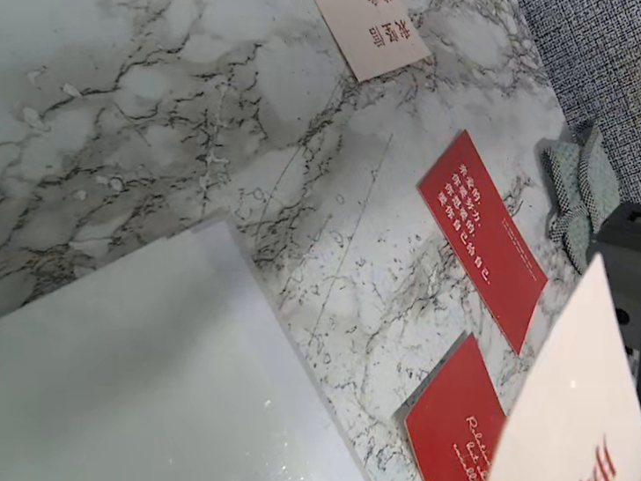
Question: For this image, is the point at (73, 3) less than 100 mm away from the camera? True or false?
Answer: False

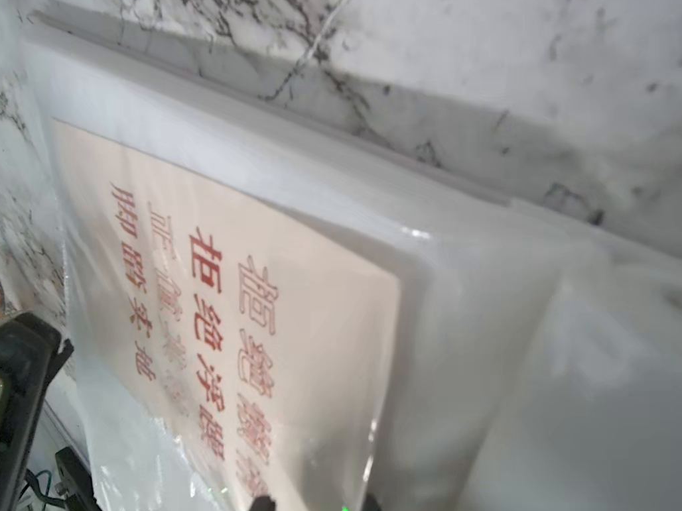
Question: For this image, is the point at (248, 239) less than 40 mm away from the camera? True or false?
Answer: False

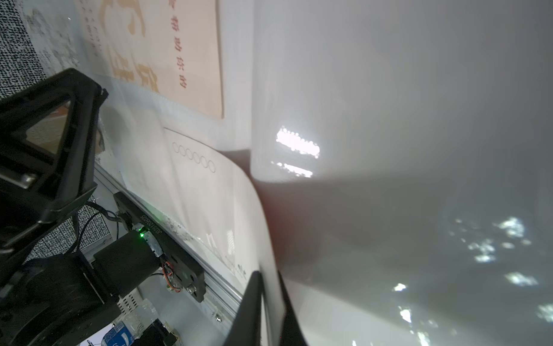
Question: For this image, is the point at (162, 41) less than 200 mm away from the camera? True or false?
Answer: True

